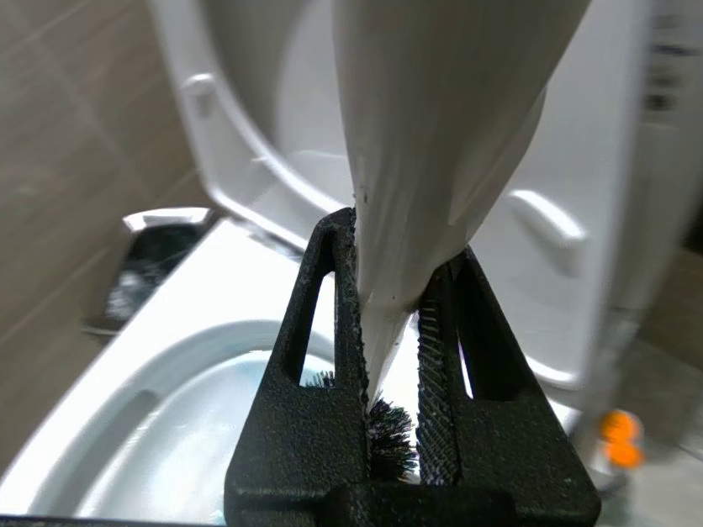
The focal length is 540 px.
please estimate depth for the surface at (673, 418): 77.8 cm.
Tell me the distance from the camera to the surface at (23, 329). 78.3 cm.
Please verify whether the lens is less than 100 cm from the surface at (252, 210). Yes.
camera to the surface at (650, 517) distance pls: 71.3 cm.
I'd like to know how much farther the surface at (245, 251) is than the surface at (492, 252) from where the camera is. 22.8 cm.
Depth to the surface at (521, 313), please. 36.2 cm.
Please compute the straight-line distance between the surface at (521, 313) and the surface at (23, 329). 73.7 cm.
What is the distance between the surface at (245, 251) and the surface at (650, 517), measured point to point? 62.3 cm.
